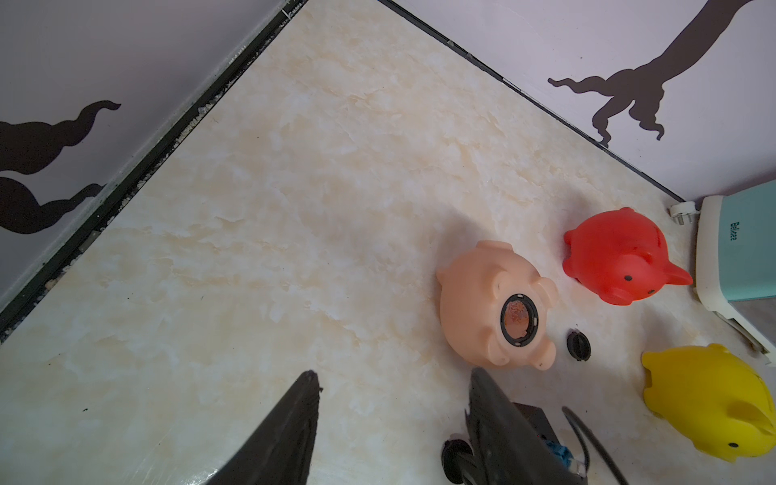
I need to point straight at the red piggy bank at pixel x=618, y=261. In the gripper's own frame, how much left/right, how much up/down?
Right: 278 mm, then down: 92 mm.

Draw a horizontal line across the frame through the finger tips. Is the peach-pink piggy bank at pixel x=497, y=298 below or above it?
Above.

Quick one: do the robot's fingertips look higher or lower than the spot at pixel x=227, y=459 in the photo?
Higher.

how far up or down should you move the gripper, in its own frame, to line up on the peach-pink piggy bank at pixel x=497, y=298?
Down: 68 mm.

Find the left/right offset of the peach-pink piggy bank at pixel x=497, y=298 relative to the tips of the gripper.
Right: 93 mm.

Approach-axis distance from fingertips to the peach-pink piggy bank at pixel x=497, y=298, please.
126 mm.

